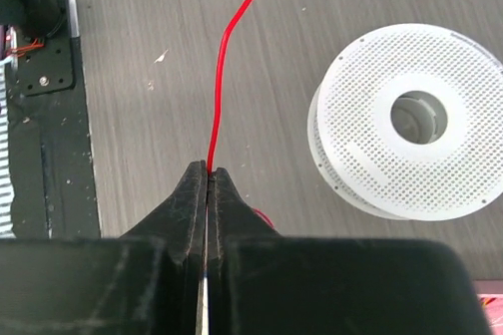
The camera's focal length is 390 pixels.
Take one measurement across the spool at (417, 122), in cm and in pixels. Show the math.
True span ≈ 19.7 cm
Endpoints: (417, 24), (417, 219)
Span in the image = 219 - 24 = 195 px
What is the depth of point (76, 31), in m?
0.504
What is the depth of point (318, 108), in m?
0.390
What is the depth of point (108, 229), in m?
0.446
